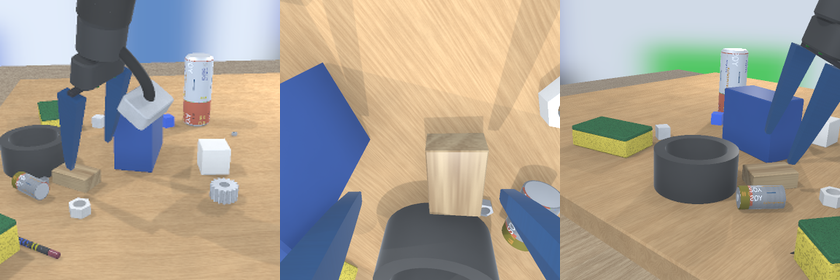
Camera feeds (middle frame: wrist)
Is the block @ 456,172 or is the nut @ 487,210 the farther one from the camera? the nut
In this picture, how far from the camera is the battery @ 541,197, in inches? 5.7 inches
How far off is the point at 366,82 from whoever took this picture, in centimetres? 13.0 centimetres
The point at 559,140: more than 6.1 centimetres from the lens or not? yes
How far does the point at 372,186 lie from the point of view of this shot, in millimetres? 181 millimetres
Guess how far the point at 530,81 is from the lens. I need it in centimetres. 12.2 centimetres
